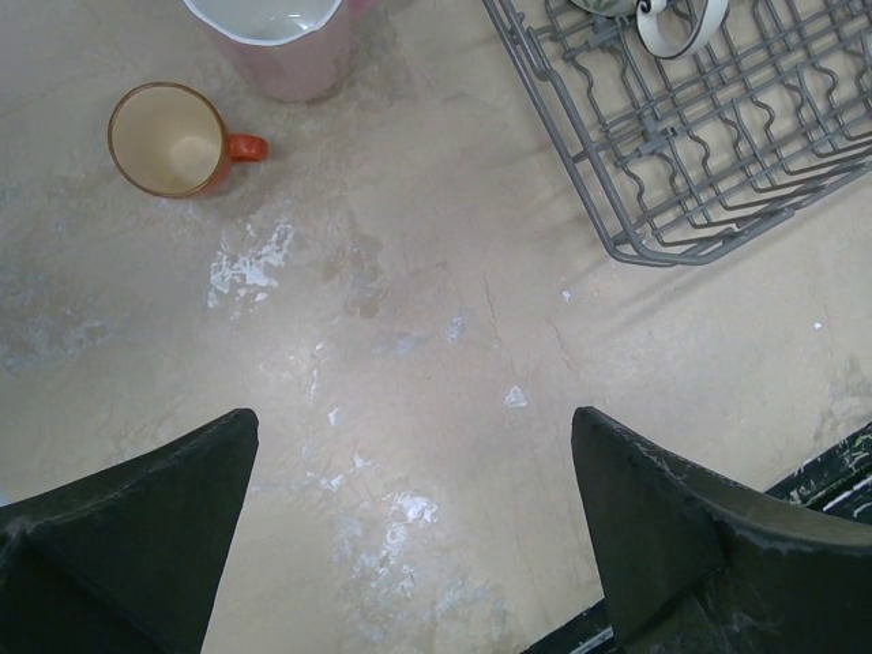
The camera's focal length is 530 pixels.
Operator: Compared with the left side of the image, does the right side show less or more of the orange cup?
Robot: less
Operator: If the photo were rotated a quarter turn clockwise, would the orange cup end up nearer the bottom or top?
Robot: top
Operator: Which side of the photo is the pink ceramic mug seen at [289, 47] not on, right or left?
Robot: right
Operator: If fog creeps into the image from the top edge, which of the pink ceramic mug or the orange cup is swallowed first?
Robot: the pink ceramic mug
